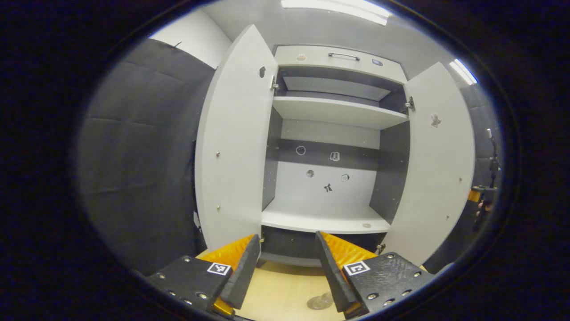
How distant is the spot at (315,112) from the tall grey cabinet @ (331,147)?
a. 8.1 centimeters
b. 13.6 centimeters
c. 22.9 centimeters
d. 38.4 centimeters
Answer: c
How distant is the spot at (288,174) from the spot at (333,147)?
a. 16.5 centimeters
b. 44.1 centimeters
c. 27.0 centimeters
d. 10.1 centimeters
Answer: c
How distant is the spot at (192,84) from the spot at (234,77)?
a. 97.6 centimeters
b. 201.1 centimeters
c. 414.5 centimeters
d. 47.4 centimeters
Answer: a
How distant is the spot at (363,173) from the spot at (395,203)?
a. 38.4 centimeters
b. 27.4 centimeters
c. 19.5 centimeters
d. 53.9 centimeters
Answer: b
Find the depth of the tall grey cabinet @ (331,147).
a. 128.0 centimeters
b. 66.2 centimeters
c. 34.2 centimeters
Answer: b
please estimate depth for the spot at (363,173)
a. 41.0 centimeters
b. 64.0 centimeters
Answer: b
